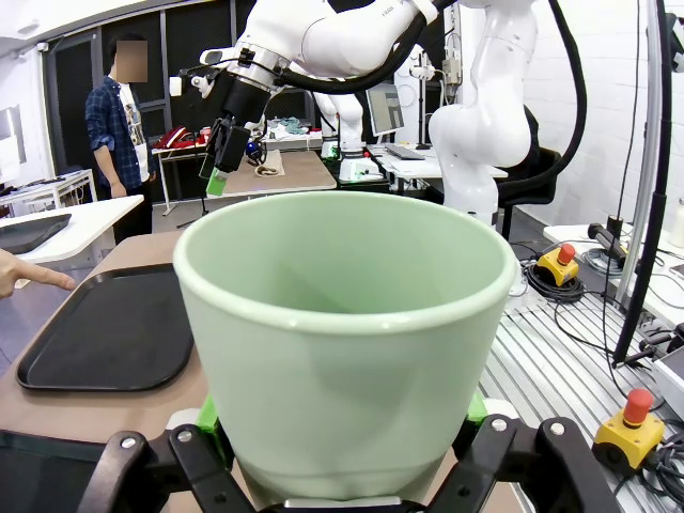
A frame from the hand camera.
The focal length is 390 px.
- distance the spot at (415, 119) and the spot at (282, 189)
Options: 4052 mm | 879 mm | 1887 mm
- 1887 mm
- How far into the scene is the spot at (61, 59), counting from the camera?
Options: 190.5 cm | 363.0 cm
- 363.0 cm
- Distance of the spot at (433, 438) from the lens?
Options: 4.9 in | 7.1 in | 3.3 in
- 3.3 in
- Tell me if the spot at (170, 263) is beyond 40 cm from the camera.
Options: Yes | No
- Yes
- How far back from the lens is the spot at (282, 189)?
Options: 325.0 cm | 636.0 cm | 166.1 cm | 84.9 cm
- 166.1 cm
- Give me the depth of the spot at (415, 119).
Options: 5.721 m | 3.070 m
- 3.070 m
